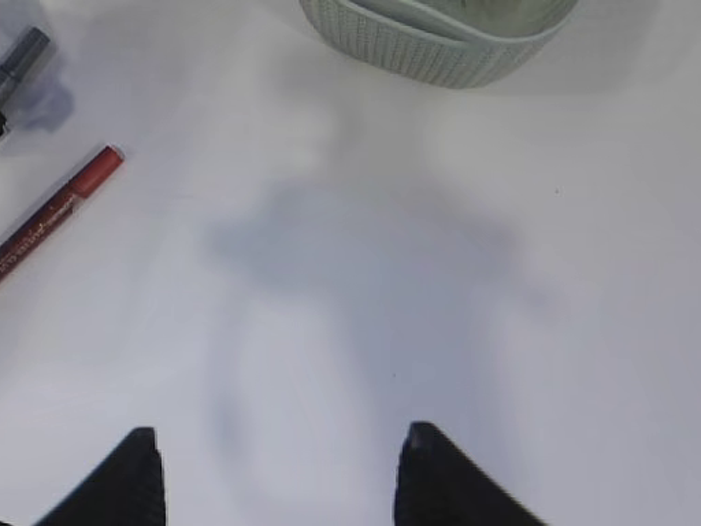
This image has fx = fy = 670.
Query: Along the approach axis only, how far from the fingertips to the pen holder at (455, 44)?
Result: 243 mm
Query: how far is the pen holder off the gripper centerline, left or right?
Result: 90 mm to the right
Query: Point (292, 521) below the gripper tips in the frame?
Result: yes
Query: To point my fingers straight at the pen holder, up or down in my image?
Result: up
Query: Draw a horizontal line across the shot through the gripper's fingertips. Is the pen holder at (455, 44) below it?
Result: no
